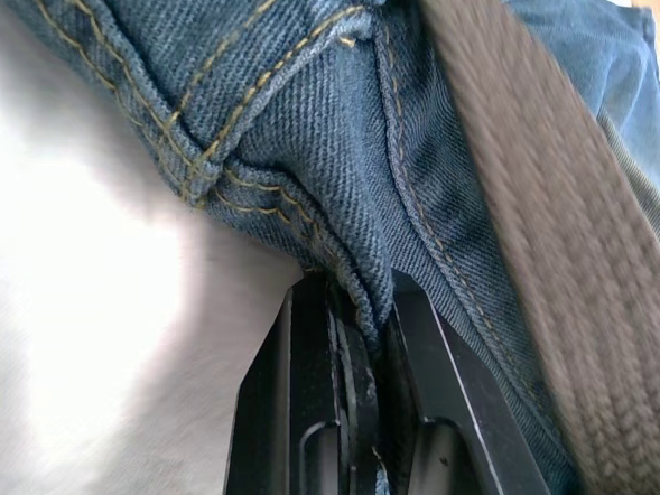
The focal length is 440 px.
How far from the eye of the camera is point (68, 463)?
0.073m

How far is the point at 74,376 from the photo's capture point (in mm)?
76

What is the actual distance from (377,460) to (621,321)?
0.065 metres

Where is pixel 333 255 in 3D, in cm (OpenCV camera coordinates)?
(0.0, 0.1, 7.0)

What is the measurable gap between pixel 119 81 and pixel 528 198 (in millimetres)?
83

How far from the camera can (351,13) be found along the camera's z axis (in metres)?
0.074

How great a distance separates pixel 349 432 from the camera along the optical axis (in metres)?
0.061

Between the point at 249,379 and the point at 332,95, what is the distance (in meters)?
0.045

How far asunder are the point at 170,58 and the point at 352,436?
0.062 meters

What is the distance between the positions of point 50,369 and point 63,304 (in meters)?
0.011

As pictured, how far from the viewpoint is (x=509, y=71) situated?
9.7cm

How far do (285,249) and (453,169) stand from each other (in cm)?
4.4

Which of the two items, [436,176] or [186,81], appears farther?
[436,176]

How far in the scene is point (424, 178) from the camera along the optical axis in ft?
0.335

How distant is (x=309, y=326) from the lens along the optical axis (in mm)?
65

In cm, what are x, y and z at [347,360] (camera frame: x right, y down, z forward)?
(0.3, 1.7, 6.6)

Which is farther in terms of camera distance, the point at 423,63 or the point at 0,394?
the point at 423,63

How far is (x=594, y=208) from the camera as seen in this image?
9.5cm

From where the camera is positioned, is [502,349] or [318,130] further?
[502,349]

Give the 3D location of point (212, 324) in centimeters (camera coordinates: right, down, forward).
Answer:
(-2.4, 1.6, 9.0)

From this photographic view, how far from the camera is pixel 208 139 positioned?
7.1cm
